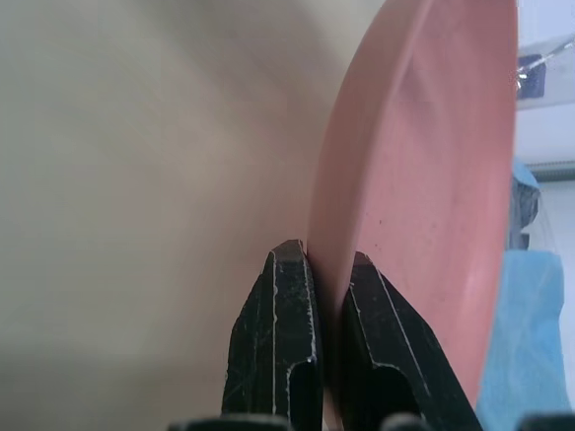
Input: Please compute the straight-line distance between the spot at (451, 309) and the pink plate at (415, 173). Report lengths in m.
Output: 0.078m.
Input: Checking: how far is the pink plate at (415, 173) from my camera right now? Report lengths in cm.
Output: 16.1cm.
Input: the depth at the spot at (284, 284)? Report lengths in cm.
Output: 7.1cm.
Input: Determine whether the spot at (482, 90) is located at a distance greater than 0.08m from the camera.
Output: Yes.
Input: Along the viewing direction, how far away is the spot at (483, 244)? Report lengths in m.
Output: 0.203m.
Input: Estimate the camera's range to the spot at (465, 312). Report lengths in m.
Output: 0.201m.
